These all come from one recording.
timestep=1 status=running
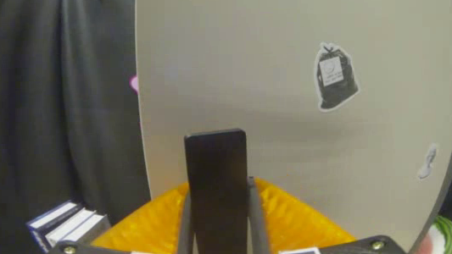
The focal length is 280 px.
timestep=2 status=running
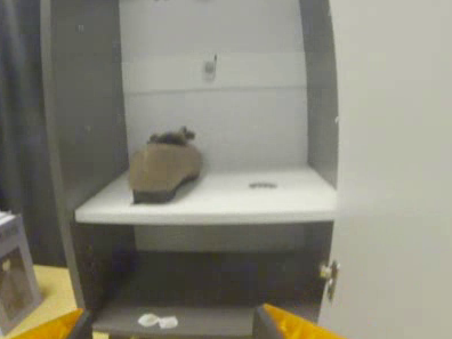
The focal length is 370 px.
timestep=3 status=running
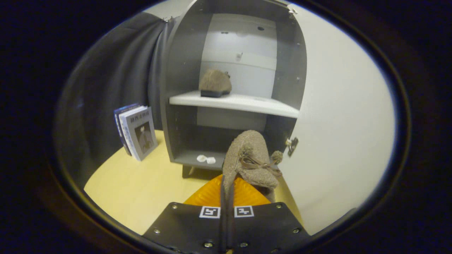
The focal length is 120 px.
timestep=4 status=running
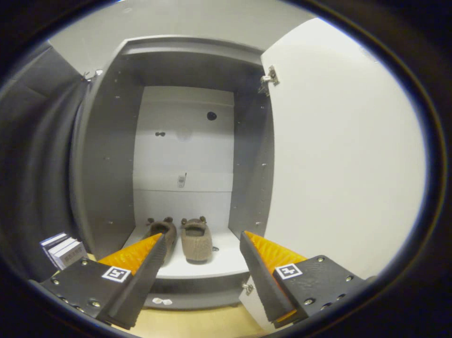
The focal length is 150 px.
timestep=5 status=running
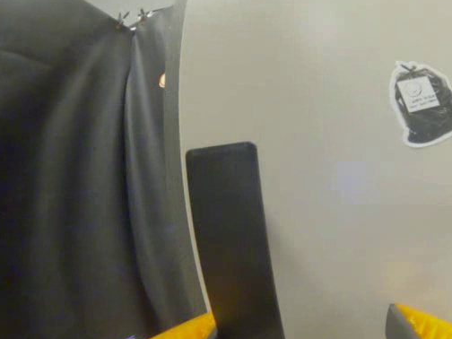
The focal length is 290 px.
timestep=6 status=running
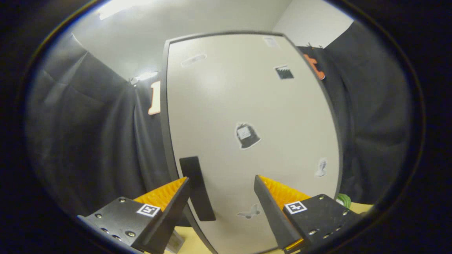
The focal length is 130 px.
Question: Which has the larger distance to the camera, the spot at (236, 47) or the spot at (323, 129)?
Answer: spot at (236, 47)

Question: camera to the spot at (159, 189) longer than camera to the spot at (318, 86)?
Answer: Nope.

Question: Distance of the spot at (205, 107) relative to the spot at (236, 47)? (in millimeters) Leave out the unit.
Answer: 181

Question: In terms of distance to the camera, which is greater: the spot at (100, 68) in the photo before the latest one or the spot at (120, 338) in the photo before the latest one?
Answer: spot at (100, 68) in the photo before the latest one

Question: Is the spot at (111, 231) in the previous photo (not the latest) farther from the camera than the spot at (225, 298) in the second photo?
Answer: Yep.

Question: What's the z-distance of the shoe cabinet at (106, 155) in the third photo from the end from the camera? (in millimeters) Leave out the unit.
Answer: 242

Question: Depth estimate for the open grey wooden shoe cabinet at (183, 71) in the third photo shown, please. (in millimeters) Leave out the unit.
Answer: 278

